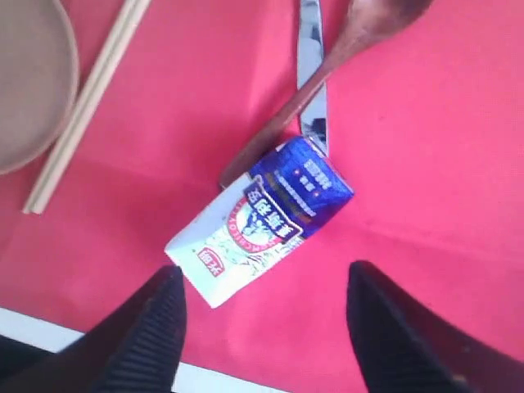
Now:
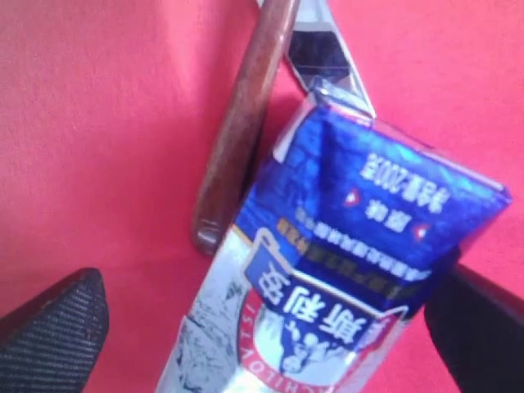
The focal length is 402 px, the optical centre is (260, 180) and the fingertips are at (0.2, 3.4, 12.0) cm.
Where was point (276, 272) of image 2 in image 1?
[257, 191]
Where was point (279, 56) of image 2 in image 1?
[295, 114]
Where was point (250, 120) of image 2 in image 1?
[272, 134]
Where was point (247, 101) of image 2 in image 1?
[274, 126]
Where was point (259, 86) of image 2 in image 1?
[282, 122]
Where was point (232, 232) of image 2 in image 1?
[245, 174]
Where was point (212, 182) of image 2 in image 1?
[242, 155]
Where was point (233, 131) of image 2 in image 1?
[262, 136]
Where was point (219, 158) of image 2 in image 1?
[250, 145]
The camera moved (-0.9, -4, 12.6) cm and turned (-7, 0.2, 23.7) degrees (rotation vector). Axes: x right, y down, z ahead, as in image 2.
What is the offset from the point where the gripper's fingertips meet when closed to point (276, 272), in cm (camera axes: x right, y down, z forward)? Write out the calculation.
Same point in image 1: (257, 191)
Lens distortion: small
Without the rotation = (257, 191) rotated by (7, -0.2, -23.7) degrees = (250, 144)
Parallax in y = 144 − 272 = -128 px
Pixels from centre = 144 − 180 = -36 px
Depth = (focal length × move down − pixels from centre × move ahead) / parallax = (402 × (-4) − (-36) × 12.6) / (-128) = (-1608 − (-453.6)) / (-128) = -1154.4 / (-128) = 9.0 cm
Right of the camera = (x − centre x) × depth / focal length = (276 − 260) × 9.0 / 402 = 0.4 cm
Down from the camera = (y − centre y) × depth / focal length = (272 − 180) × 9.0 / 402 = 2.1 cm
From the fingertips = (right, down, depth) − fingertips = (0.4, 2.1, 9.0) − (0.2, 3.4, 12.0) = (0.2, -1.3, -3.0) cm
Between the fingers? no
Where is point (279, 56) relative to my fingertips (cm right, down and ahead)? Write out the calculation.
Same point in image 1: (295, 114)
Lens distortion: small, but the shift is too small to rely on once the turn is undone
Estimated depth ≈ 11.4 cm
Right of the camera = (x − centre x) × depth / focal length = (279 − 260) × 11.4 / 402 = 0.5 cm
Down from the camera = (y − centre y) × depth / focal length = (56 − 180) × 11.4 / 402 = -3.5 cm
From the fingertips = (right, down, depth) − fingertips = (0.5, -3.5, 11.4) − (0.2, 3.4, 12.0) = (0.3, -6.9, -0.6) cm
Between the fingers? no
